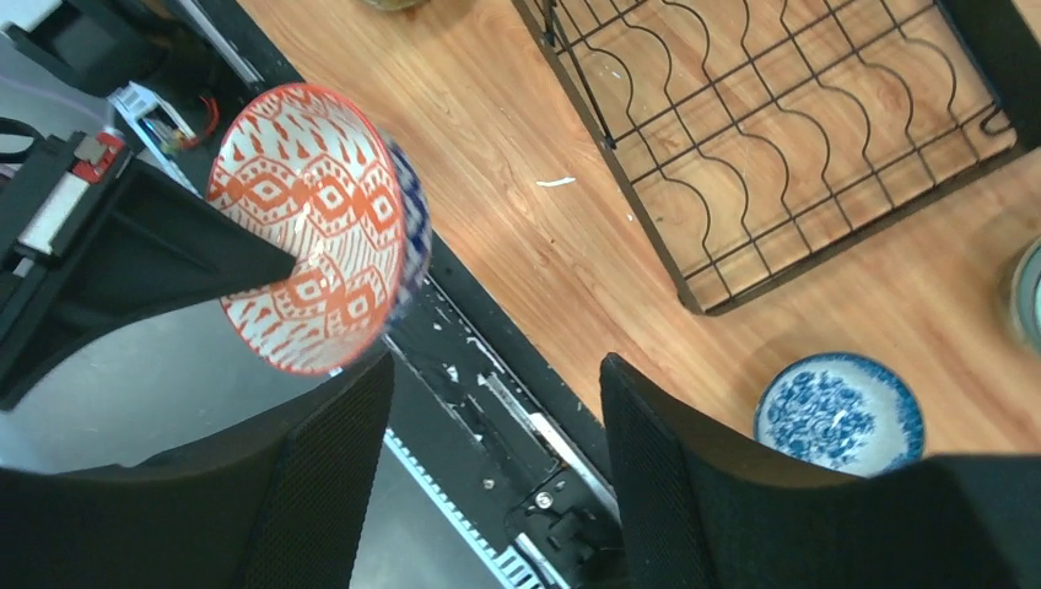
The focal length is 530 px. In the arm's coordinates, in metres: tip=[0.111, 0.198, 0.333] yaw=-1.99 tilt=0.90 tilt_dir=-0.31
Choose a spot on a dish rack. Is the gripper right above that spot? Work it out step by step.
Dish rack: pixel (789, 117)
Spot straight below the gripper: (559, 322)
Gap right in the image ≈ 0.194 m
Gap up in the image ≈ 0.173 m
Image right, in the arm's axes = (cos(yaw), sin(yaw)) = (cos(-1.99), sin(-1.99)) = (-0.407, -0.913)
Image up, in the arm's axes = (-sin(yaw), cos(yaw)) = (0.913, -0.407)
Move = gap right · image right + gap up · image up = 0.194 · (-0.407, -0.913) + 0.173 · (0.913, -0.407) = (0.079, -0.248) m
New position = tip + move = (0.111, 0.198) + (0.079, -0.248) = (0.190, -0.050) m
Distance to move = √(0.079² + (-0.248)²) = 0.260 m
Lined up (within 0.02 m)? 0.260 ≥ 0.02, so no
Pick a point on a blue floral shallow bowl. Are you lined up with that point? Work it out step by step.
Blue floral shallow bowl: pixel (836, 411)
Spot straight below the gripper: (559, 322)
Gap right in the image ≈ 0.227 m
Gap up in the image ≈ -0.072 m
Image right, in the arm's axes = (cos(yaw), sin(yaw)) = (cos(-1.99), sin(-1.99)) = (-0.407, -0.913)
Image up, in the arm's axes = (-sin(yaw), cos(yaw)) = (0.913, -0.407)
Move = gap right · image right + gap up · image up = 0.227 · (-0.407, -0.913) + (-0.072) · (0.913, -0.407) = (-0.158, -0.178) m
New position = tip + move = (0.111, 0.198) + (-0.158, -0.178) = (-0.047, 0.020) m
Distance to move = √((-0.158)² + (-0.178)²) = 0.238 m
Lined up (within 0.02 m)? 0.238 ≥ 0.02, so no
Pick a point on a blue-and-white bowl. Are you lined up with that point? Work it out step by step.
Blue-and-white bowl: pixel (417, 211)
Spot straight below the gripper: (559, 322)
Gap right in the image ≈ -0.042 m
Gap up in the image ≈ 0.053 m
Image right, in the arm's axes = (cos(yaw), sin(yaw)) = (cos(-1.99), sin(-1.99)) = (-0.407, -0.913)
Image up, in the arm's axes = (-sin(yaw), cos(yaw)) = (0.913, -0.407)
Move = gap right · image right + gap up · image up = -0.042 · (-0.407, -0.913) + 0.053 · (0.913, -0.407) = (0.065, 0.017) m
New position = tip + move = (0.111, 0.198) + (0.065, 0.017) = (0.176, 0.215) m
Distance to move = √(0.065² + 0.017²) = 0.067 m
Lined up (within 0.02 m)? 0.067 ≥ 0.02, so no
